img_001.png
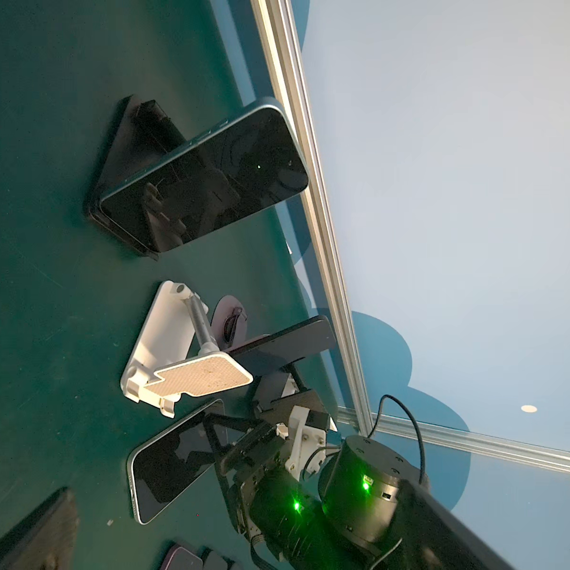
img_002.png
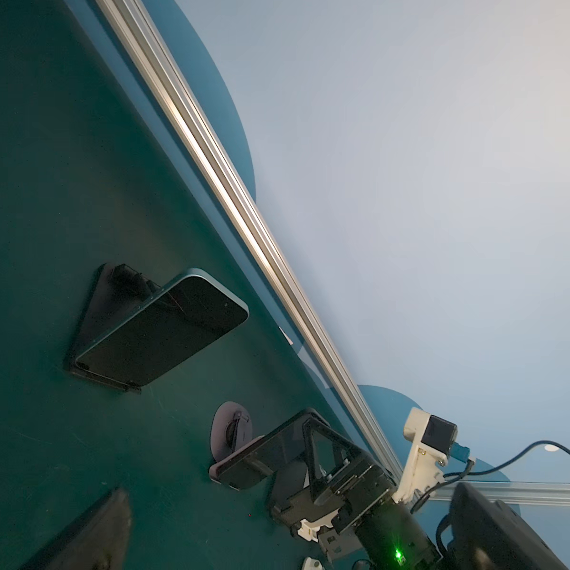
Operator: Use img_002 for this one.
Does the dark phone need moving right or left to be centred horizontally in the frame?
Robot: right
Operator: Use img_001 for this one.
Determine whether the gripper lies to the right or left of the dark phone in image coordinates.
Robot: right
